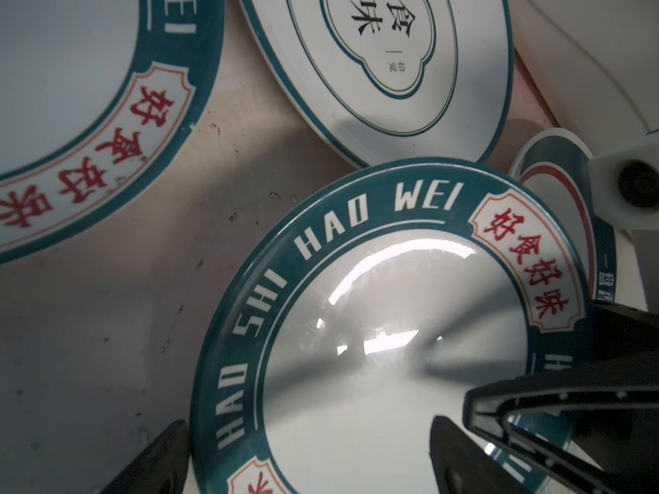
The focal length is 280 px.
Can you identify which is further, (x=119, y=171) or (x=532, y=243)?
(x=532, y=243)

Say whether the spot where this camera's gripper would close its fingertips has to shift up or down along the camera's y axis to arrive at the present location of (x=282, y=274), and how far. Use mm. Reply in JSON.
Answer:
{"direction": "up", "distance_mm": 47}

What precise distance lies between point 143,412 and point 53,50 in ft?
0.374

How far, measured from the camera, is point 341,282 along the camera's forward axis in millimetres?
109

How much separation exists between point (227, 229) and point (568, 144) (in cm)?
25.1

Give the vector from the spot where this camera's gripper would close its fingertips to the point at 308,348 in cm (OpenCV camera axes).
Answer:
(-0.2, -1.8, 1.4)

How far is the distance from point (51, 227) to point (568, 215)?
323 mm

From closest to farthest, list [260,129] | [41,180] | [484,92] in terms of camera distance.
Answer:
1. [41,180]
2. [260,129]
3. [484,92]

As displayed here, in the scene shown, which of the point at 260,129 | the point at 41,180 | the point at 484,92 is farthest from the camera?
the point at 484,92

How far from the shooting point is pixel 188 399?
0.323ft

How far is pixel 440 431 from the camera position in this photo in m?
0.087

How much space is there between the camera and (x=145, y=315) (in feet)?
0.306

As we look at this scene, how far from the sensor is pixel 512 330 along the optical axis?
14.6cm

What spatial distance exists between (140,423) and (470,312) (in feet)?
0.479

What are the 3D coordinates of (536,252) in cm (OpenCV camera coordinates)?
(9.6, 0.3, 13.7)

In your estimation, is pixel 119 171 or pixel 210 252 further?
pixel 210 252

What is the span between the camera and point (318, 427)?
0.363 ft

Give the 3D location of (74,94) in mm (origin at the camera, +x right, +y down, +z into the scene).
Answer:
(-81, -45, 86)

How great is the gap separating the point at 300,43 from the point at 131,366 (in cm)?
14.0

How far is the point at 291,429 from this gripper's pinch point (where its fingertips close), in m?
0.018

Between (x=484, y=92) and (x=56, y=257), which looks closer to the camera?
(x=56, y=257)

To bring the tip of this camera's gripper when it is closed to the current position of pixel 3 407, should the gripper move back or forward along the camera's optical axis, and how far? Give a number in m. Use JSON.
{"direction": "back", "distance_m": 0.019}

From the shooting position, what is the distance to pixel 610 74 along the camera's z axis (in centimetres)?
19.4

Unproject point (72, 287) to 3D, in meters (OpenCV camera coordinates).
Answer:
(-0.083, 0.012, 0.083)

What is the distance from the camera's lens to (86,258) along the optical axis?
0.282 ft

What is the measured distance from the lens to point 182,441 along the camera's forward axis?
0.078m
